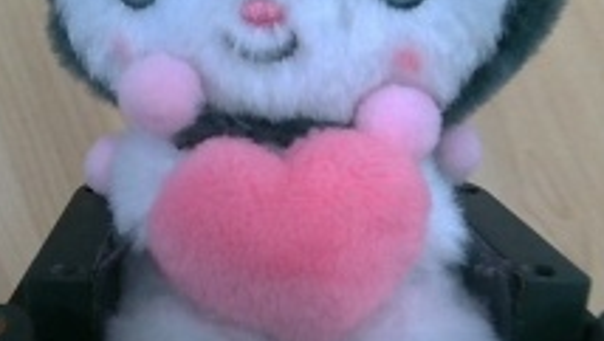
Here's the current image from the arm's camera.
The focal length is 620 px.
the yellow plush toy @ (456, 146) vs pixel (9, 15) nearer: No yellow plush toy visible.
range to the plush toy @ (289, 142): 7.7 centimetres.
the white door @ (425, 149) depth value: White door not visible.
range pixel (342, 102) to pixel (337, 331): 2.7 centimetres.
